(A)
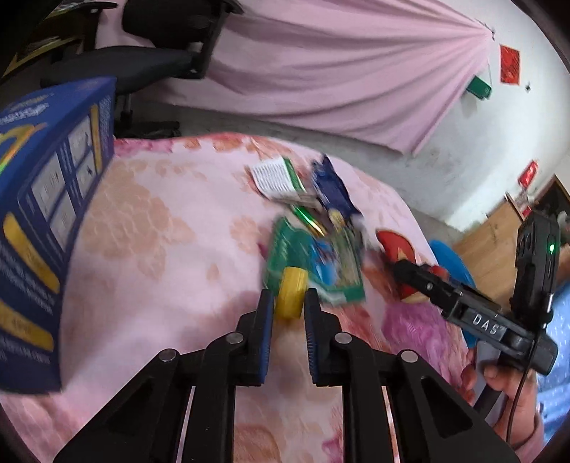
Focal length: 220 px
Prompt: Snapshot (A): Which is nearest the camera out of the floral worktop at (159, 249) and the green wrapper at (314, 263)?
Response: floral worktop

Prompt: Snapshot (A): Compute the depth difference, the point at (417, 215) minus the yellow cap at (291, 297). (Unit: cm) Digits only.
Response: 153.6

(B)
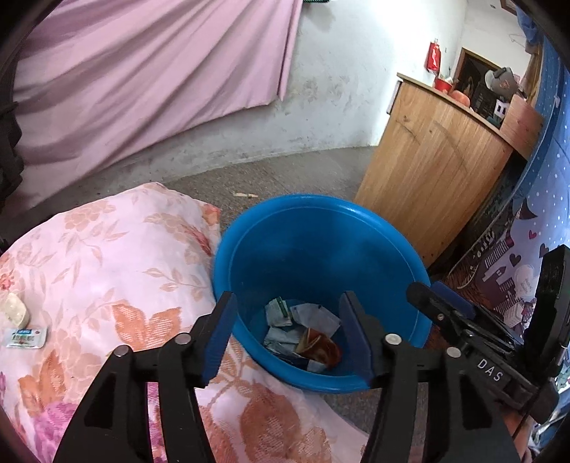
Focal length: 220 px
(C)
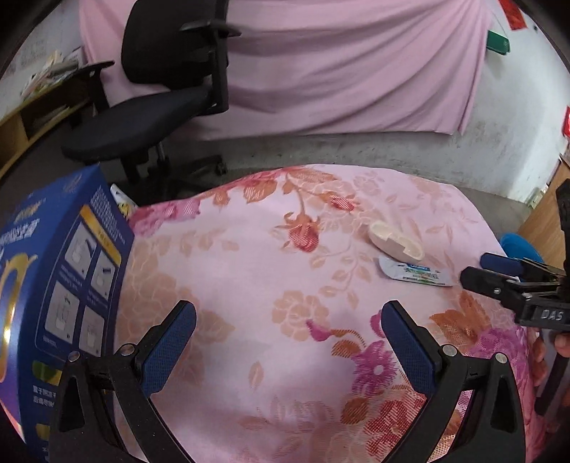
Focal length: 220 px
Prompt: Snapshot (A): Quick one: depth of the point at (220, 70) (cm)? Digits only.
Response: 68.8

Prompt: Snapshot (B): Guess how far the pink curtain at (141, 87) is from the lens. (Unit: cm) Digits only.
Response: 58.5

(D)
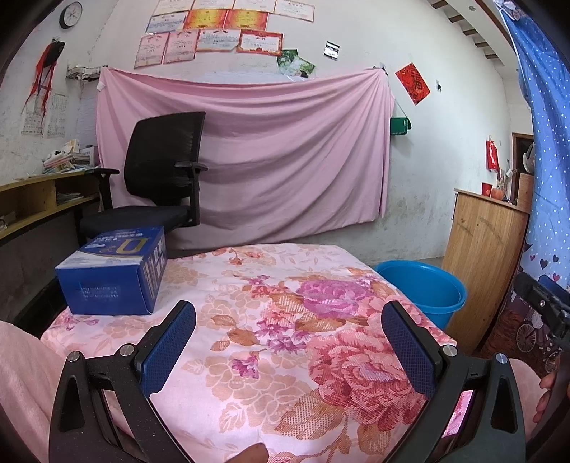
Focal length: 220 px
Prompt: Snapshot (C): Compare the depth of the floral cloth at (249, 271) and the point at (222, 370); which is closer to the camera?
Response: point at (222, 370)

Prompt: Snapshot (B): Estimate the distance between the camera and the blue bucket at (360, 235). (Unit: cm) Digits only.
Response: 33.4

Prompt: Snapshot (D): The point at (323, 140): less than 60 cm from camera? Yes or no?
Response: no

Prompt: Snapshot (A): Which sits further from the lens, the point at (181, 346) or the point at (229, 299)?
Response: point at (229, 299)

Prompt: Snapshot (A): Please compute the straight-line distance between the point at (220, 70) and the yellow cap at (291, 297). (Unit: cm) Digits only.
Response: 93.5

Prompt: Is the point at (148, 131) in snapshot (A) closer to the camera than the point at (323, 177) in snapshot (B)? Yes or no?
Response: yes

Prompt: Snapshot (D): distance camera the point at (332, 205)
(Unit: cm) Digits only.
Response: 134.9

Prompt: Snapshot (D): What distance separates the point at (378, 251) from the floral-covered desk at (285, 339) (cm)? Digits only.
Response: 160.2

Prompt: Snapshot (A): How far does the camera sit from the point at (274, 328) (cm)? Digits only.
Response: 11.4

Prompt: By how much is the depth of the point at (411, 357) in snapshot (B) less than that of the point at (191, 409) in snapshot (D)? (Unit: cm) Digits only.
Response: 6.0

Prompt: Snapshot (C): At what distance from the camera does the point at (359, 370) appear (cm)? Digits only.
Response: 9.8

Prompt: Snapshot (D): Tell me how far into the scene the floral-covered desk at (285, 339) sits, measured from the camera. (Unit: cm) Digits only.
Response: 21.9

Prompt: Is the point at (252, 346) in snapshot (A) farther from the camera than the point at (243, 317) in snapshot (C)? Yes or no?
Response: no

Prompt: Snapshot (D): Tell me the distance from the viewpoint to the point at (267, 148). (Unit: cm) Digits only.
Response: 117.2

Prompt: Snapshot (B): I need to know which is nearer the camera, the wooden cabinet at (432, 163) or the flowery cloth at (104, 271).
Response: flowery cloth

